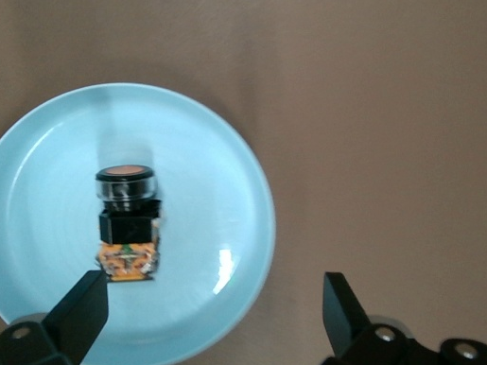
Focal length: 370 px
move to the orange switch at pixel (127, 223) in tool frame (millimetres; use signs: + is right and up and forward): (-56, +16, +55)
